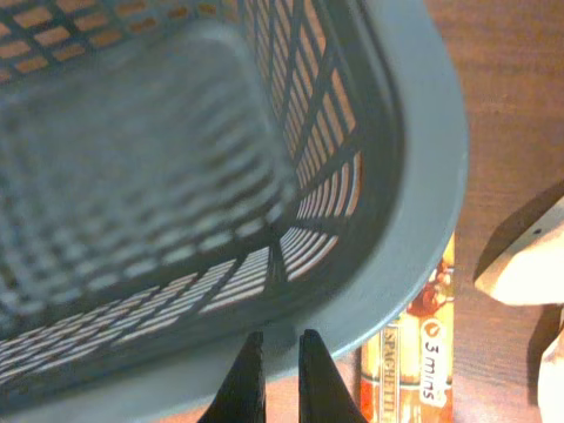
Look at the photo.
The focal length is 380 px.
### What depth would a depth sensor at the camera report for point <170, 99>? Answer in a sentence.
Point <170, 99> sits about 37.0cm away.

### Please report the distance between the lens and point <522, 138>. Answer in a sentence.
The camera is 38.5cm from point <522, 138>.

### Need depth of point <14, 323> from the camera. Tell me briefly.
Estimated at 36.0cm.

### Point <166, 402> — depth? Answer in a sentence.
The depth is 10.7cm.

